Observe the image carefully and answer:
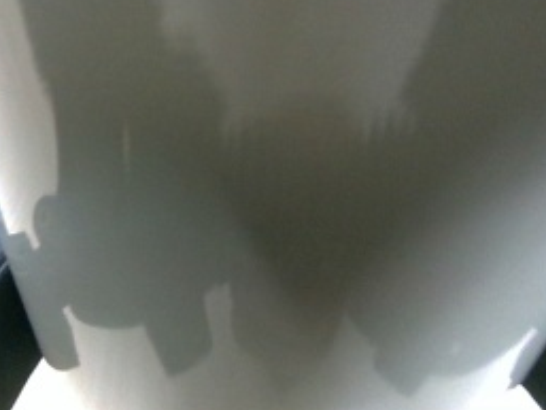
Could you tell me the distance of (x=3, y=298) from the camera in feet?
0.218

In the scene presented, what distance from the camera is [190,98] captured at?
0.042 meters

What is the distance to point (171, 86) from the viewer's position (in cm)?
4.1

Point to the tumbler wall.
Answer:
(326, 145)

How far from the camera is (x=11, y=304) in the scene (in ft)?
0.225

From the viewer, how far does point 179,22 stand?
0.125 ft
